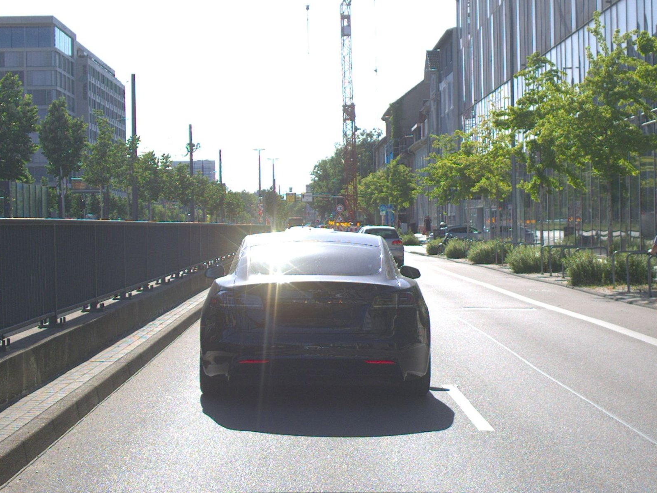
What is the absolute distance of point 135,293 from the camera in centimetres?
1804

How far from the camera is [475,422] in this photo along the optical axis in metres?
10.7

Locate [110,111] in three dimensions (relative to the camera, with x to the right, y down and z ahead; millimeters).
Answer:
(-9986, -6130, 64404)

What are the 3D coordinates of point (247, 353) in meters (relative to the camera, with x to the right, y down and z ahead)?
(-0.62, 0.82, 10.78)

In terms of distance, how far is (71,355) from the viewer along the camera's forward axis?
40.7ft

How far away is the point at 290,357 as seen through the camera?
10.9 meters

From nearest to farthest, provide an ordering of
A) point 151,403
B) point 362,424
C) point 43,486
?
point 43,486
point 362,424
point 151,403

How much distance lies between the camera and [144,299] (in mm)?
17799

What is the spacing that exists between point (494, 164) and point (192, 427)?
44.4 m

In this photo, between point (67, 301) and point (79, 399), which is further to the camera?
point (67, 301)

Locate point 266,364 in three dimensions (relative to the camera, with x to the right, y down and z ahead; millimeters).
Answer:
(-483, 909, 10963)

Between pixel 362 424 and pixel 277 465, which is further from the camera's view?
pixel 362 424

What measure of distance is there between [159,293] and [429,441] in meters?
9.98

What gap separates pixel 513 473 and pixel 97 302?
7.85 meters

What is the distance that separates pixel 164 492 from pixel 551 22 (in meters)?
60.6

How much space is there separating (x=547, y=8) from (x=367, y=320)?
57943 mm

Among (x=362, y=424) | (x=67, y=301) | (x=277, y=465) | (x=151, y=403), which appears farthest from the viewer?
(x=67, y=301)

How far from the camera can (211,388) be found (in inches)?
454

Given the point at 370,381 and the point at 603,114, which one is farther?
the point at 603,114

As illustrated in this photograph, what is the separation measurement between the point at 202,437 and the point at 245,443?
0.43 m

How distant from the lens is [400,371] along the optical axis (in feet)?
35.7

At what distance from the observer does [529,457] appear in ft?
29.4

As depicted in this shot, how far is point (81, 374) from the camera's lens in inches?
478
